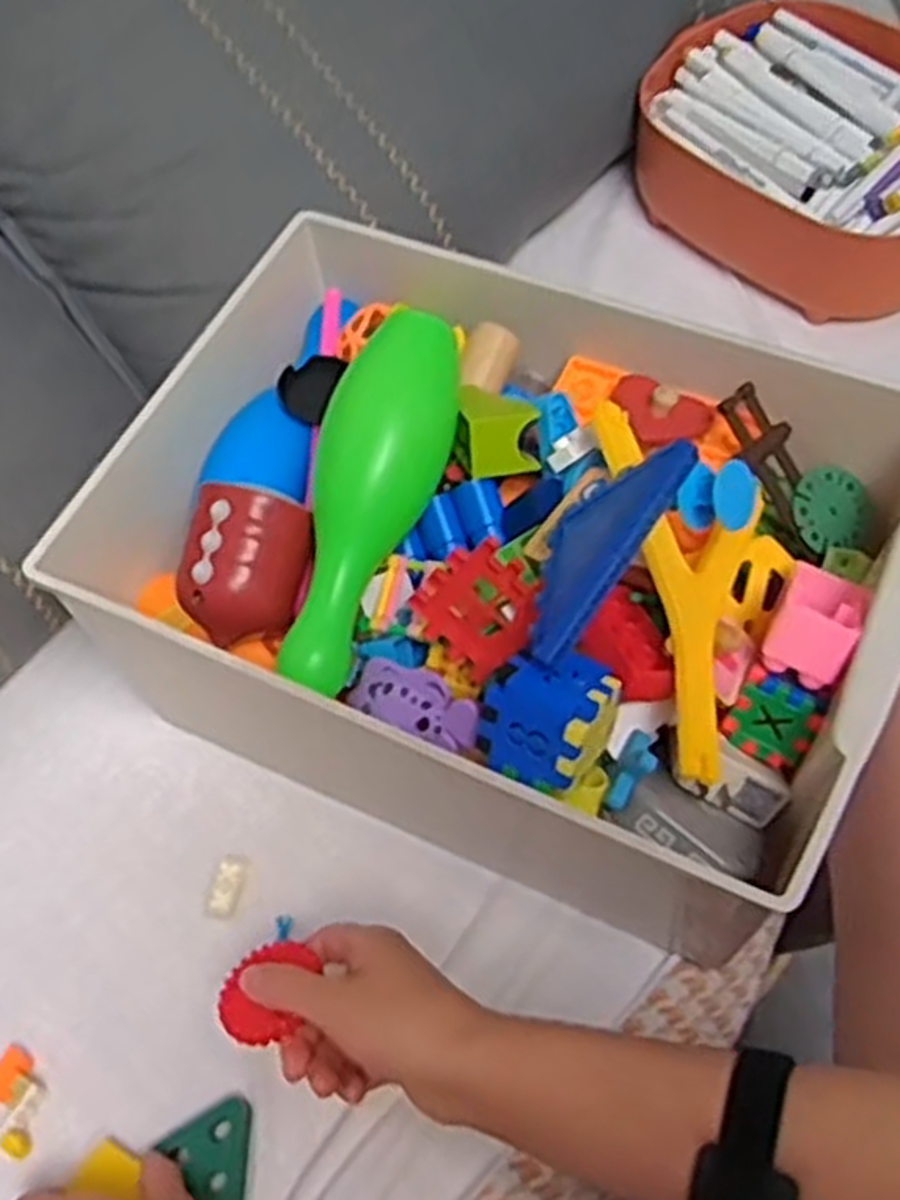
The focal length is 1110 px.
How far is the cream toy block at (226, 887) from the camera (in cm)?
63.1
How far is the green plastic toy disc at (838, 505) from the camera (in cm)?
63.2
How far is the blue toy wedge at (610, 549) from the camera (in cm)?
52.1
